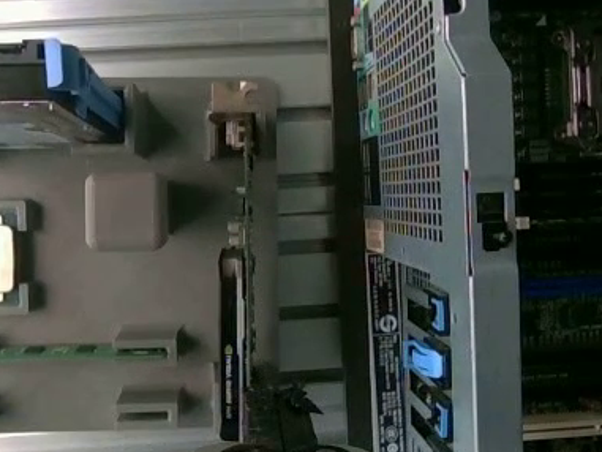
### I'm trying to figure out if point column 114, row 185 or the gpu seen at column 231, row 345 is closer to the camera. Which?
Point column 114, row 185.

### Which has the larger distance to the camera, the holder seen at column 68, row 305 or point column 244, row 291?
The holder seen at column 68, row 305.

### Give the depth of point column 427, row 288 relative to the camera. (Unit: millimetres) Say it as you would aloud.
Two hundred fifty-eight millimetres.

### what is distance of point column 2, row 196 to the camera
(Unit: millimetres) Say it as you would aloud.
Three hundred forty-eight millimetres.

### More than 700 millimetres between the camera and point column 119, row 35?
No.

